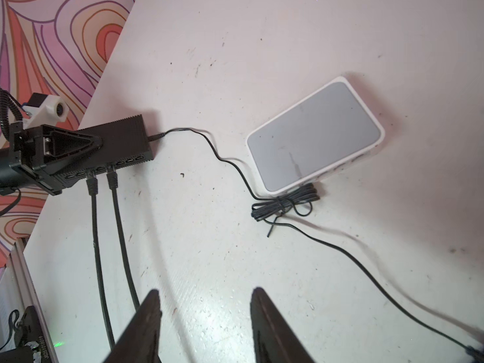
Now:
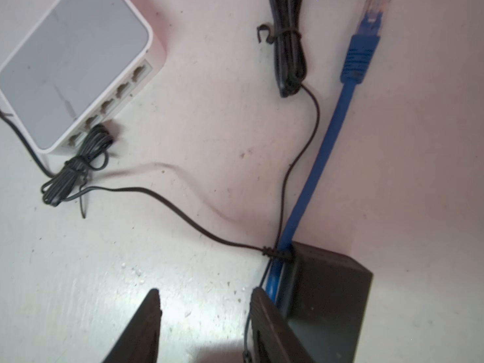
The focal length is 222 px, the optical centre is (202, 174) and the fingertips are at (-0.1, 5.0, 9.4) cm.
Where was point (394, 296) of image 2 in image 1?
out of view
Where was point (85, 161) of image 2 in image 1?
[293, 204]
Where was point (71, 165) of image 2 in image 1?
[282, 202]
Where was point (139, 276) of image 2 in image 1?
[313, 310]
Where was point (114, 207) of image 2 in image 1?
[303, 247]
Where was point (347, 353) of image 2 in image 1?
out of view
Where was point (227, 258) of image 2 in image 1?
[413, 337]
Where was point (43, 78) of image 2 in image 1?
[282, 145]
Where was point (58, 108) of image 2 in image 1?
[288, 168]
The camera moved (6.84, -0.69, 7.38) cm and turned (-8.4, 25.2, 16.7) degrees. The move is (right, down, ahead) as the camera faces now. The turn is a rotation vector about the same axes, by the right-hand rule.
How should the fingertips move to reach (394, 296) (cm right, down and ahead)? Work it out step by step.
Same point in image 1: out of view, so can't triangulate
Depth ~ 12.2 cm
Right of the camera ~ 10.7 cm
Down from the camera ~ 6.3 cm
From the fingertips = (right, down, depth) - fingertips = (10.7, 6.3, 12.2) - (-0.1, 5.0, 9.4) = (10.8, 1.3, 2.8) cm
Between the fingers? no
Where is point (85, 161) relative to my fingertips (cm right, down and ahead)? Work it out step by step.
Same point in image 1: (293, 204)
Lens distortion: small
With the camera's turn undone = (293, 204) rotated by (8.4, -25.2, -16.7) degrees = (191, 159)
Shift in x = 191 - 85 = 106 px
Pixels from centre = 191 - 202 = -11 px
Depth = (focal length * move right - pixels from centre * move ahead) / shift = (222 * 6.84 - (-11) * 7.38) / 106 = (1518.48 - (-81.18)) / 106 = 1599.66 / 106 = 15.1 cm
Right of the camera = (x - centre x) * depth / focal length = (85 - 202) * 15.1 / 222 = -8.0 cm
Down from the camera = (y - centre y) * depth / focal length = (161 - 174) * 15.1 / 222 = -0.9 cm
From the fingertips = (right, down, depth) - fingertips = (-8.0, -0.9, 15.1) - (-0.1, 5.0, 9.4) = (-7.9, -5.9, 5.7) cm
Between the fingers? no
